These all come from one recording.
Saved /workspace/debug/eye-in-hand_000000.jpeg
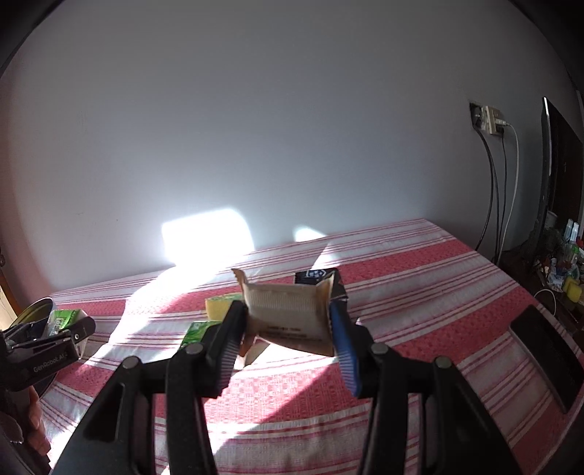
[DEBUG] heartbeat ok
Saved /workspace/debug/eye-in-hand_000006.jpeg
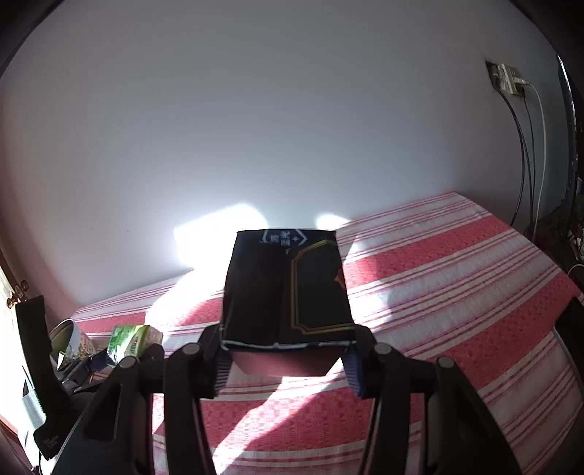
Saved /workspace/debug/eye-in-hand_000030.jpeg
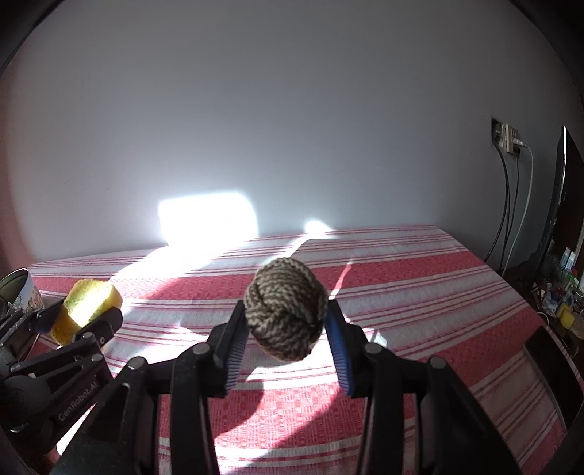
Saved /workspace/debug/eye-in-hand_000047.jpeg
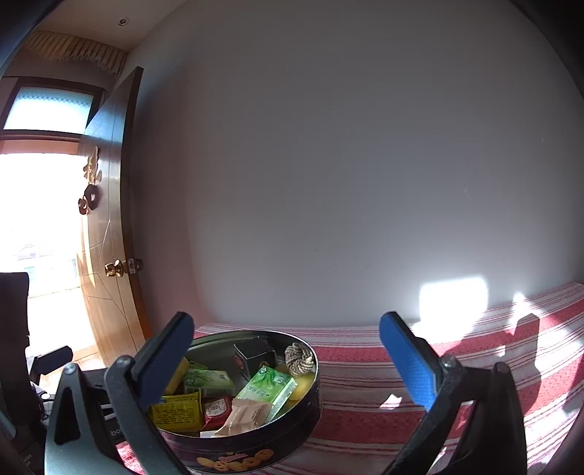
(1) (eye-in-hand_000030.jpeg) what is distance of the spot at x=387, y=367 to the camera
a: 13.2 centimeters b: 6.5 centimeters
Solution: b
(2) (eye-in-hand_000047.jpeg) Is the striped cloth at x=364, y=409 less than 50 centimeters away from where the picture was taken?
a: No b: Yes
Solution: b
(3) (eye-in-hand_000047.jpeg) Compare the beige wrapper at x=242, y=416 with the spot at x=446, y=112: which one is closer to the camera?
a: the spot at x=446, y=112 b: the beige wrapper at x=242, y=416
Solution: b
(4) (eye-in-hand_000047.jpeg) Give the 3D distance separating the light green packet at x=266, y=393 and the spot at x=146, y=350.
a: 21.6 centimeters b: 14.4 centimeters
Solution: a
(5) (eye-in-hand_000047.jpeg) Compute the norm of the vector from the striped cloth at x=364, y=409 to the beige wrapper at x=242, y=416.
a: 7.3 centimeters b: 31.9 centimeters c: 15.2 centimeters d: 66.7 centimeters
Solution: c
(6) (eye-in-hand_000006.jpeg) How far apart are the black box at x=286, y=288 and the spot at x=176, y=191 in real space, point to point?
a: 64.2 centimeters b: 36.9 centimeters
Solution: b
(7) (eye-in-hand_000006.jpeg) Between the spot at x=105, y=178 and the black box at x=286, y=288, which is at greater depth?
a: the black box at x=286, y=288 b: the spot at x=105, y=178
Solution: b
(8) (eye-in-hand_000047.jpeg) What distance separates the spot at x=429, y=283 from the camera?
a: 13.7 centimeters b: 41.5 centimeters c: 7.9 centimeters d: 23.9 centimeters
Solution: b
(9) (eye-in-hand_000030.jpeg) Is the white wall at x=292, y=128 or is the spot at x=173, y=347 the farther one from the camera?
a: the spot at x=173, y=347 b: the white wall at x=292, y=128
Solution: b
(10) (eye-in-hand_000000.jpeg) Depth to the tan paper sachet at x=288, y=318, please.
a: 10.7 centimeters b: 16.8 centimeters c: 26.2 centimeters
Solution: a
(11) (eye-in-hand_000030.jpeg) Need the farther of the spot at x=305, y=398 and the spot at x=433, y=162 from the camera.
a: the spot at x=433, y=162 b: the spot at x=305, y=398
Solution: a
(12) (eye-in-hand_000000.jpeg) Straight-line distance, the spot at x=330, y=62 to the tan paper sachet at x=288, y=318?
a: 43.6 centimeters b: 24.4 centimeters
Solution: a
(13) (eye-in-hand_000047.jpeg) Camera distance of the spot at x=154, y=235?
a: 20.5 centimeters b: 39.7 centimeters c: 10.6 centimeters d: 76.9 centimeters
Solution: d
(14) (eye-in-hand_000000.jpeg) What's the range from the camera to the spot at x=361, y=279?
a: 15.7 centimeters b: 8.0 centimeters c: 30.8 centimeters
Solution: c
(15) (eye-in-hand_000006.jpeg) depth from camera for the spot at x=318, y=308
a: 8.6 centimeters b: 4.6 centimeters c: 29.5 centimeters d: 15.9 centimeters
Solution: a
